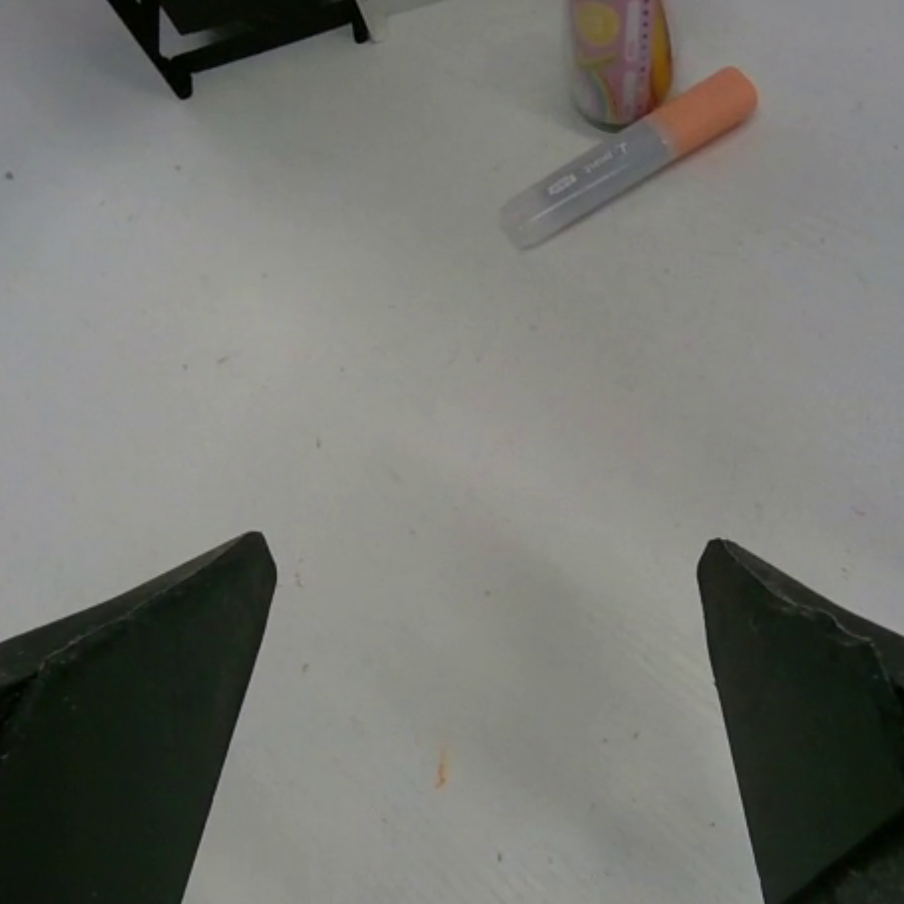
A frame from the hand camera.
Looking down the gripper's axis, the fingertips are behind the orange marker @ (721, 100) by 244 millimetres.
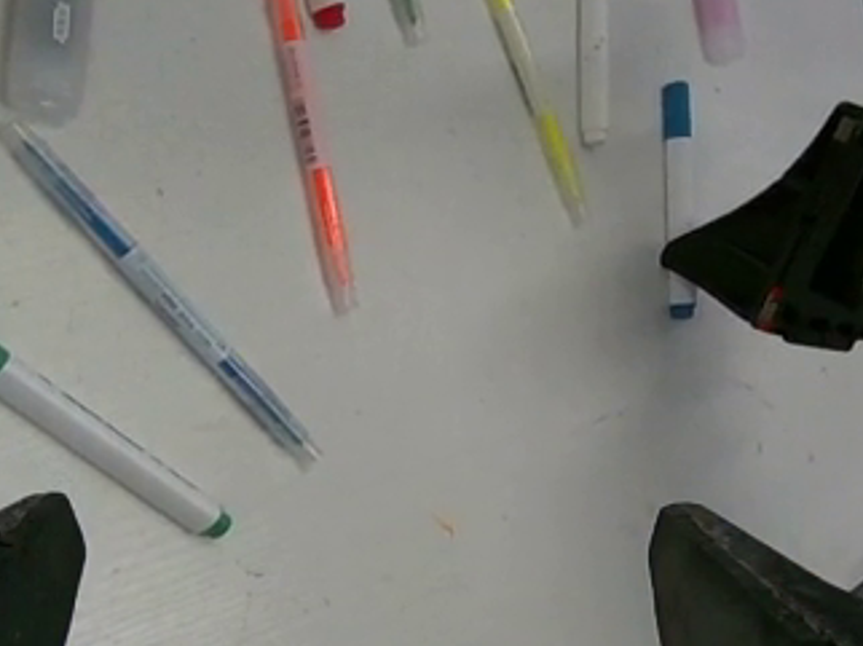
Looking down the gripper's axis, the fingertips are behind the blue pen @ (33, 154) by 187 millimetres.
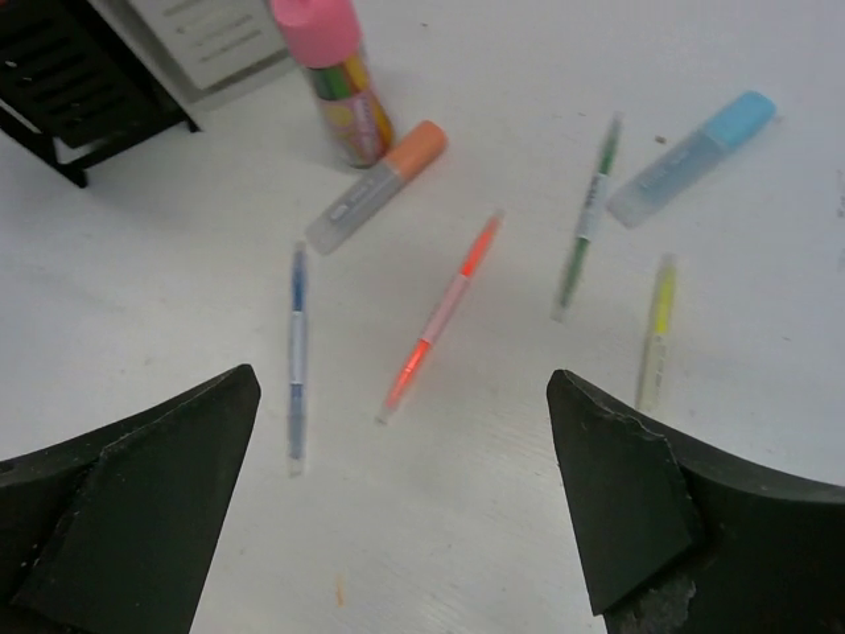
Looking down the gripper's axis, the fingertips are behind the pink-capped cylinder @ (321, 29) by 203 millimetres.
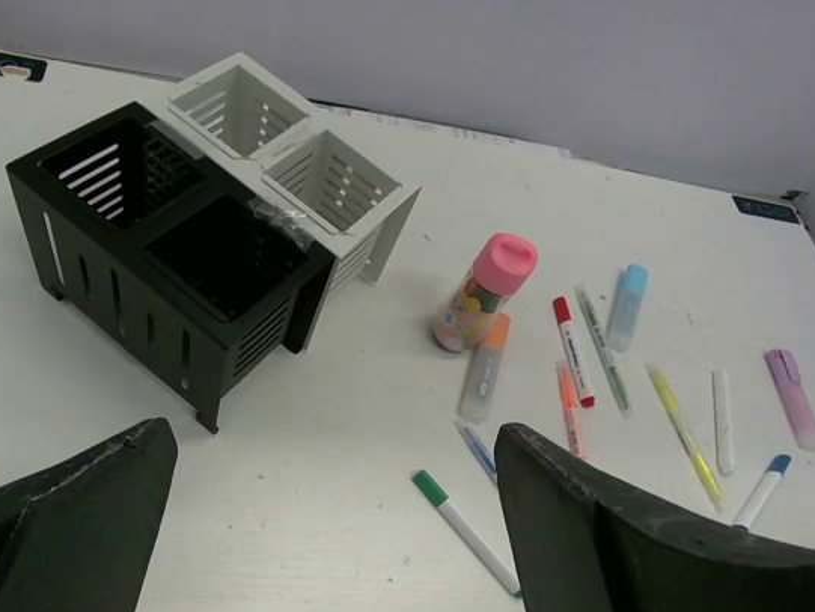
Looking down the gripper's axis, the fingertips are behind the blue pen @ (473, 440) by 192 millimetres.
